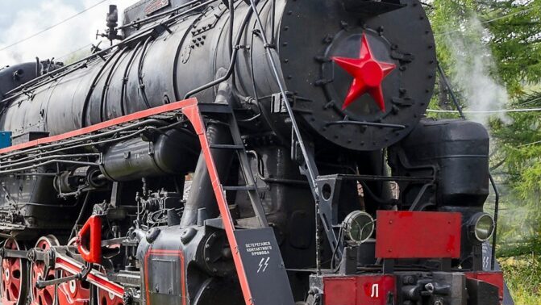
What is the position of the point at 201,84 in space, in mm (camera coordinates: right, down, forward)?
(-572, -562, 6299)

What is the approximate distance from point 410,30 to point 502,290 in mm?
2099

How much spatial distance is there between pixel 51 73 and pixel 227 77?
17.0 feet

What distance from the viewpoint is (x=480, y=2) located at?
13843 mm

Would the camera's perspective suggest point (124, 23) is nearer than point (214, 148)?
No

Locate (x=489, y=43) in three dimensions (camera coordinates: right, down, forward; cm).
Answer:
(368, -185, 1328)

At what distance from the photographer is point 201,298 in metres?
5.48

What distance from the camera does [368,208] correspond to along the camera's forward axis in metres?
6.32

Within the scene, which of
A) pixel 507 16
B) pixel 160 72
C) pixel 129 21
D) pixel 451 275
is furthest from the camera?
pixel 507 16

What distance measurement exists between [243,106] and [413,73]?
1.38 meters

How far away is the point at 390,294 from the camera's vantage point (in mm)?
5074

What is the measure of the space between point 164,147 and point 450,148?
7.38ft

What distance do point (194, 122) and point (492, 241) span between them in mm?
2571

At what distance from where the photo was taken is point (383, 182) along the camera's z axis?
20.7 feet

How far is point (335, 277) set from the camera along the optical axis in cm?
481

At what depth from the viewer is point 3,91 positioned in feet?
37.1

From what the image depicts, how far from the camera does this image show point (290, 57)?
544 centimetres

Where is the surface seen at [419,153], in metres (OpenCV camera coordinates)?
(1.16, 0.01, 6.17)

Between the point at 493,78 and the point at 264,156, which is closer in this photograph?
the point at 264,156

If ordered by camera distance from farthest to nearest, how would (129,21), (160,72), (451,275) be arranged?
(129,21) > (160,72) > (451,275)

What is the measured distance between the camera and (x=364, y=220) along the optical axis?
16.5 feet

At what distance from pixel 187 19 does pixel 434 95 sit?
29.2ft

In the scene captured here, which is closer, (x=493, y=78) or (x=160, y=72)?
(x=160, y=72)
